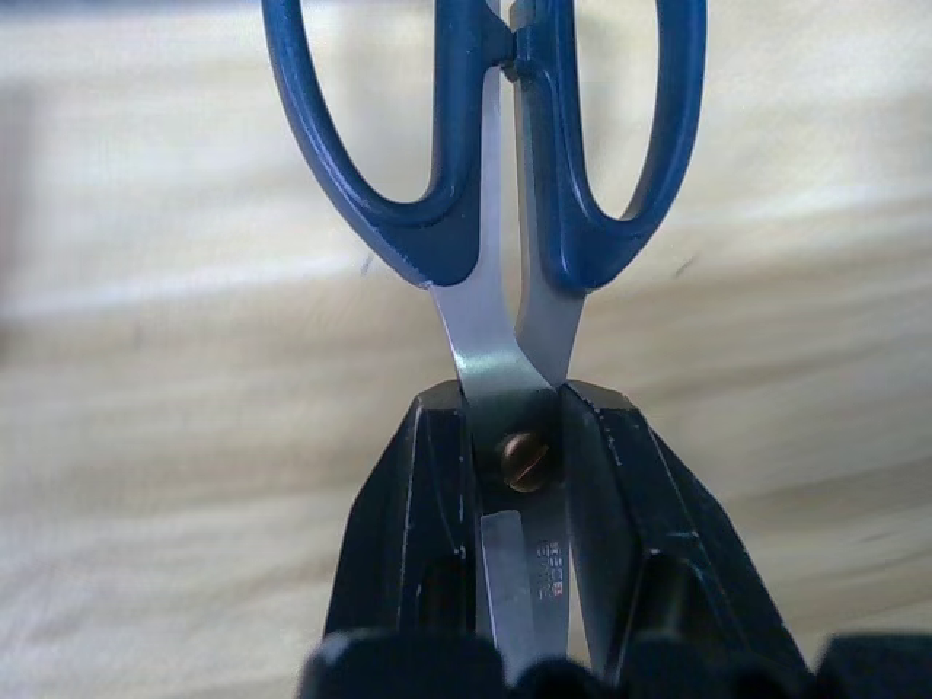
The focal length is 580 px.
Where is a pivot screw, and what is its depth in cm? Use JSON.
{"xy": [522, 460], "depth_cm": 9.3}
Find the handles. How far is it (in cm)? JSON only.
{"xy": [437, 248], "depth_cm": 8.4}
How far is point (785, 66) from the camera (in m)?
0.178
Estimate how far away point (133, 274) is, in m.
0.143
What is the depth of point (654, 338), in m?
0.152
